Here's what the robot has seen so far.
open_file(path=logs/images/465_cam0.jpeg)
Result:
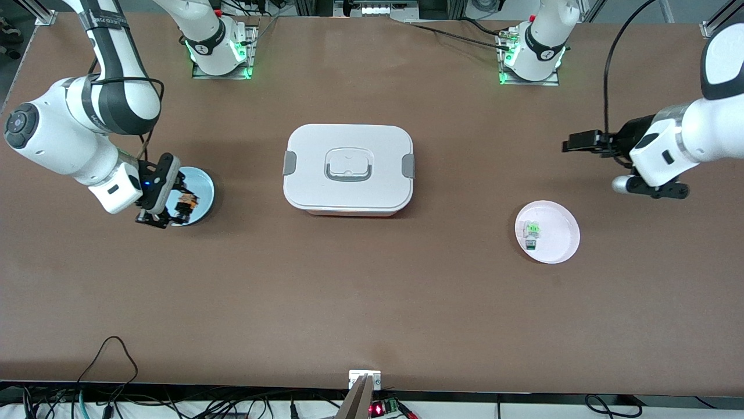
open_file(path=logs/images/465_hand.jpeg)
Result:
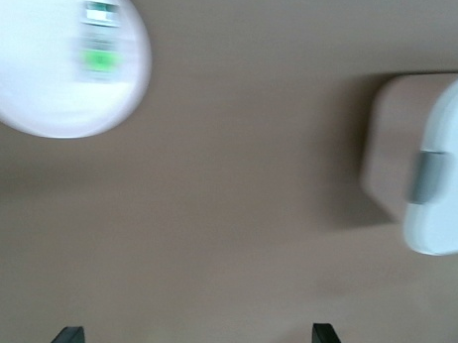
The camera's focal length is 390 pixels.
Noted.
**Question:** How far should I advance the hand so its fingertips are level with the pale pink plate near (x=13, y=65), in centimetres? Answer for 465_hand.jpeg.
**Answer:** approx. 27 cm

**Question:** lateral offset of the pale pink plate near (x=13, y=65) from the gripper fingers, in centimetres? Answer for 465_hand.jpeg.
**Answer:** 22 cm left

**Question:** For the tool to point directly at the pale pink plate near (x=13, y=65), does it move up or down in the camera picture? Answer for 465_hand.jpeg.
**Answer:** up

